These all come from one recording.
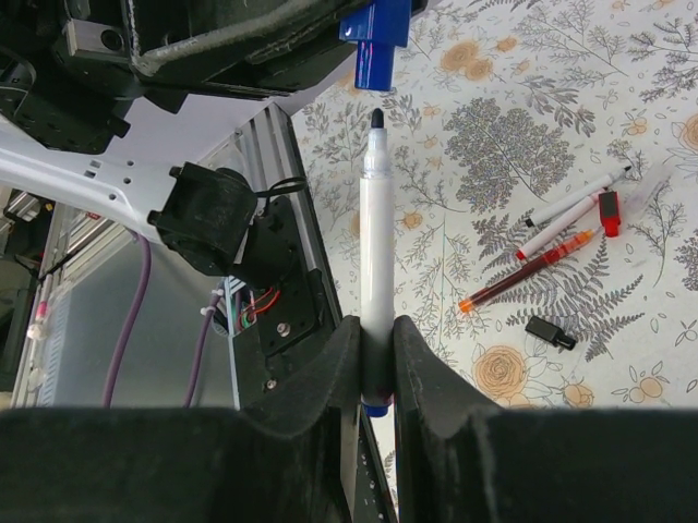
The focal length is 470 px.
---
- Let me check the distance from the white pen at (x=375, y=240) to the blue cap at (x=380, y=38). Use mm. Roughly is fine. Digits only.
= 48
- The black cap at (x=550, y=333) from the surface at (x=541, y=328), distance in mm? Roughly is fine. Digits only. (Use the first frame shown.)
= 7
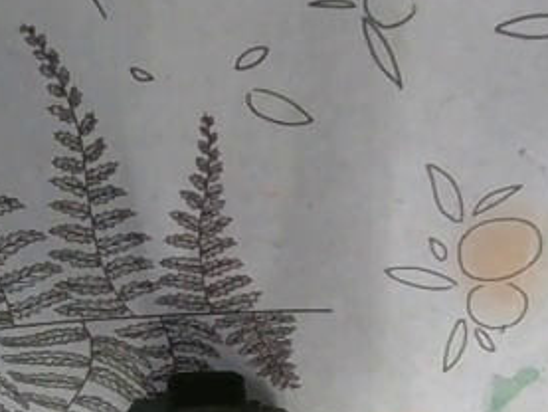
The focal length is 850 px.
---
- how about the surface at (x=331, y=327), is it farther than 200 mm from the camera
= Nope.
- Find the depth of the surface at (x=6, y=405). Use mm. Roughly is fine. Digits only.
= 146
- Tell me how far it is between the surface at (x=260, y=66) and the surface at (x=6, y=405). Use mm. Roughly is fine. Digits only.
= 75
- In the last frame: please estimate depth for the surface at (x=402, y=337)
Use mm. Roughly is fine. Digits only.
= 141
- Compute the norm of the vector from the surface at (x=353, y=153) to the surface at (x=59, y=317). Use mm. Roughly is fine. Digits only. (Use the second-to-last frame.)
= 587
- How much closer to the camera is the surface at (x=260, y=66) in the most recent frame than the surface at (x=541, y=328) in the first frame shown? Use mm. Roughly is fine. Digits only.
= 201
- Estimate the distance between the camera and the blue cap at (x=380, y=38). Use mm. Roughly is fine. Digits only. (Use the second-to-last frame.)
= 107
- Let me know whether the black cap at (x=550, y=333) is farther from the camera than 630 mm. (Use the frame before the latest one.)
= Nope.
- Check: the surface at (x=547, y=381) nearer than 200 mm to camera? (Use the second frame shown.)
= Yep.
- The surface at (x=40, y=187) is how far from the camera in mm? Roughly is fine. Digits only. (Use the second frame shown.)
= 131
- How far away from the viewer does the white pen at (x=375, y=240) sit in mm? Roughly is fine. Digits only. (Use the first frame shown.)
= 123
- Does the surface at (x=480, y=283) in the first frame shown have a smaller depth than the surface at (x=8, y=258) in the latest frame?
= Nope.
